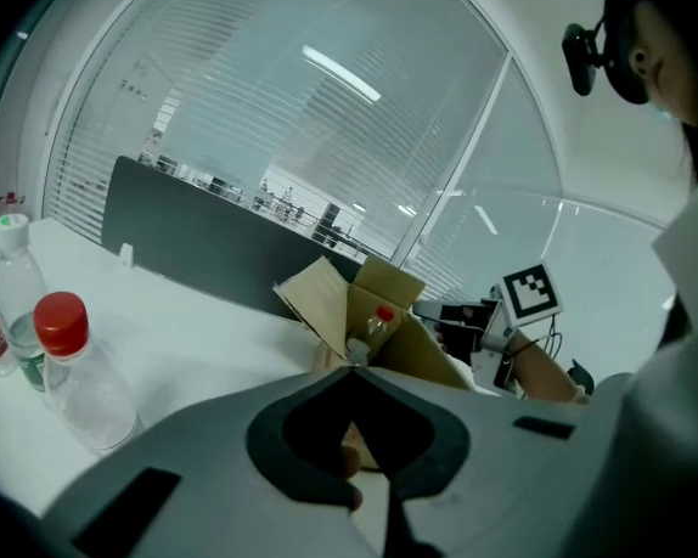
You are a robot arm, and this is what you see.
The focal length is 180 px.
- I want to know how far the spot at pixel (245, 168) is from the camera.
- about 15.4 inches
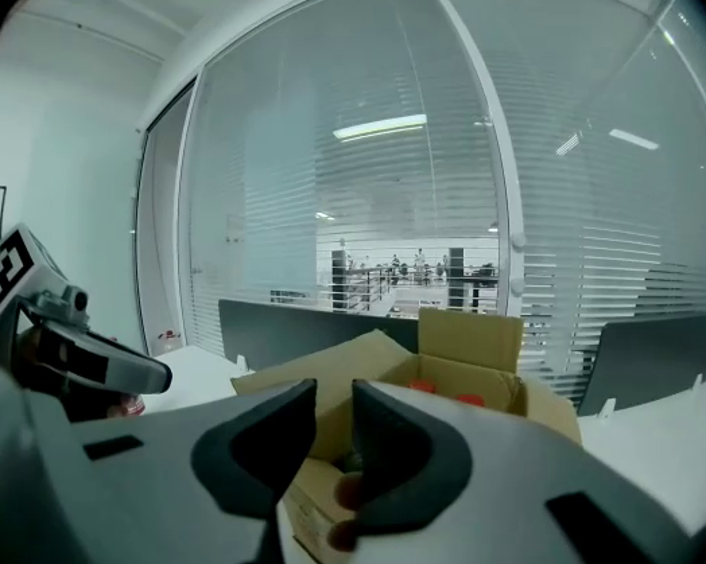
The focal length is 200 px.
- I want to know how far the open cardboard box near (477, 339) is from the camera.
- about 11.5 inches
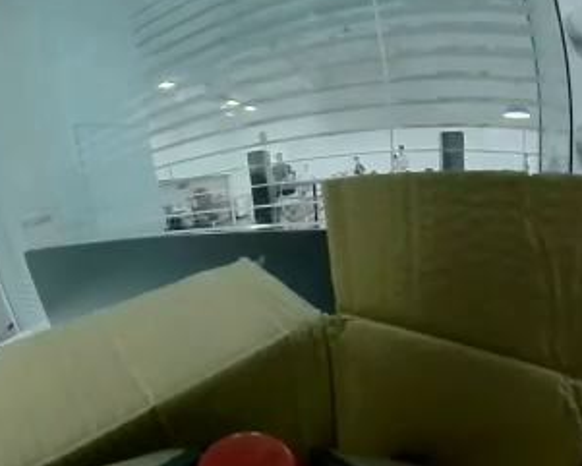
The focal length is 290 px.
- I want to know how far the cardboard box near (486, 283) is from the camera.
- about 5.0 inches
